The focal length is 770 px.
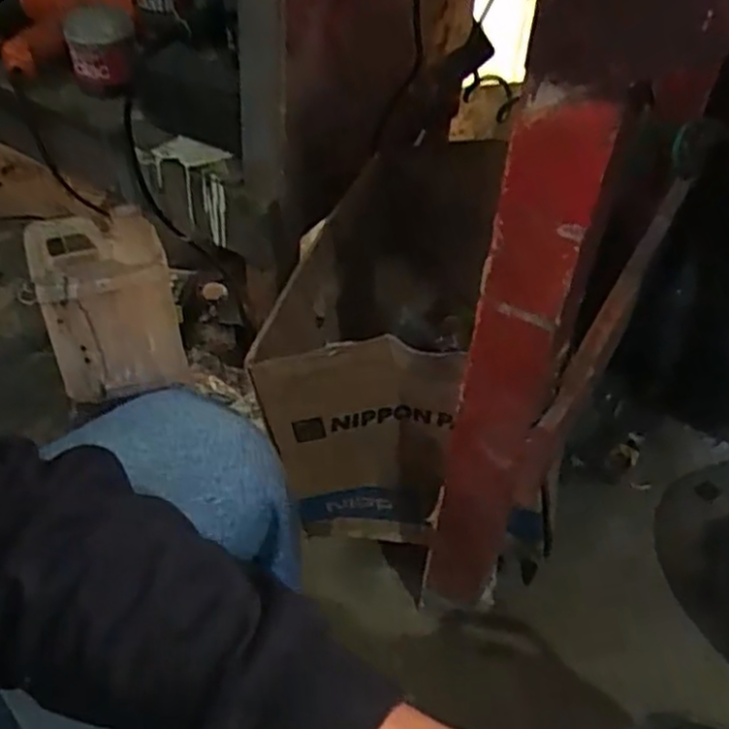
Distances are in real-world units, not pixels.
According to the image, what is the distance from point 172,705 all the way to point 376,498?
45.1 cm

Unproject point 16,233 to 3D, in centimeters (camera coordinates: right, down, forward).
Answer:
(-48.5, -18.3, 107.0)

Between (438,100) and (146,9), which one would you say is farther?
(438,100)

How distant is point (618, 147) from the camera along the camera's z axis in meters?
0.373

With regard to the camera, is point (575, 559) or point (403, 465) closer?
point (403, 465)

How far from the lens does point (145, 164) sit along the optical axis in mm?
803

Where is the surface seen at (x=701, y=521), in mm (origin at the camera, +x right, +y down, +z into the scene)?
(375, 174, 855)

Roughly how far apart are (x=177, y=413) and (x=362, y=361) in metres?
0.224

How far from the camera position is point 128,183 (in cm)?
84.0

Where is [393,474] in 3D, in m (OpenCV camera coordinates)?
(0.026, 0.101, 0.701)

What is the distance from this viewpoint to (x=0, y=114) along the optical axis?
2.951 feet

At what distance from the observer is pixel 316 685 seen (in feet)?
0.895

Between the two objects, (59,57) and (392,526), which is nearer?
(392,526)

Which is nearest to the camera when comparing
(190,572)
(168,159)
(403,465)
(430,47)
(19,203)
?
(190,572)

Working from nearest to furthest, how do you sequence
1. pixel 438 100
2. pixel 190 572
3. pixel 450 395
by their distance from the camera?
pixel 190 572
pixel 450 395
pixel 438 100

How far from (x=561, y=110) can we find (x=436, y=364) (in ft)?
0.891

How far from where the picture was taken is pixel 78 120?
0.845 meters

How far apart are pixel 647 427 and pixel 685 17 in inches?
26.38

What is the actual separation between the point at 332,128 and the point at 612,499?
493 mm

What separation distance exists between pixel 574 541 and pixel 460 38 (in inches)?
22.82

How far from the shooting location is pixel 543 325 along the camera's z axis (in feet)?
1.483

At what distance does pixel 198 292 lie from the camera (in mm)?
1048

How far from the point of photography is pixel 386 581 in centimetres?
78.4
